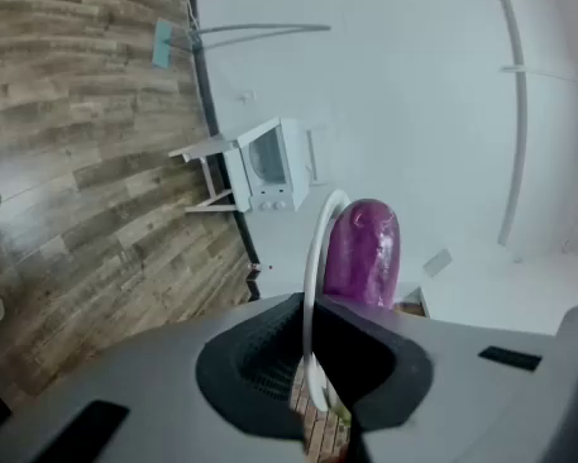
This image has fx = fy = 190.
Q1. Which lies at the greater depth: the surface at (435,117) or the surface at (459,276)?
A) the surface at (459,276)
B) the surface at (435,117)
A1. A

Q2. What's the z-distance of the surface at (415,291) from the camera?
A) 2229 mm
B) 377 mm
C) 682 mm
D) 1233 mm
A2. D

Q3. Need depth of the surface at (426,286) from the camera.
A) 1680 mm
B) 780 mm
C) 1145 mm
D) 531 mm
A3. C

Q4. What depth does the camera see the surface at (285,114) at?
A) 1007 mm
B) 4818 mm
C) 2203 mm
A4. A

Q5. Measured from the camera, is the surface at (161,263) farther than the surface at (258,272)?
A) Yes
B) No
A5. B

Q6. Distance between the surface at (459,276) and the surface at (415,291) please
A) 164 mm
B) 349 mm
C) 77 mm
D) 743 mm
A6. B

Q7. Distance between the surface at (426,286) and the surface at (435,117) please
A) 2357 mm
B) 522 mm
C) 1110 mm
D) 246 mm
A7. C

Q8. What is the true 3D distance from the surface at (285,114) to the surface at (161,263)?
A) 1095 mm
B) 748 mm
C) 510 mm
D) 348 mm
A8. A

